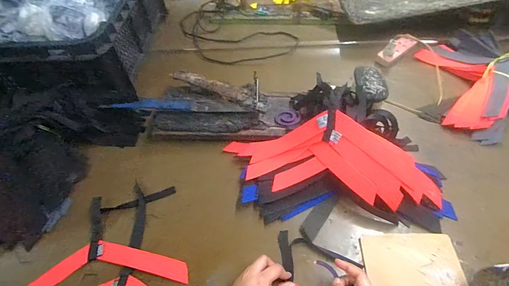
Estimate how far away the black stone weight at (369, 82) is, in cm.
59.8
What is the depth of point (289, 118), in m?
0.670
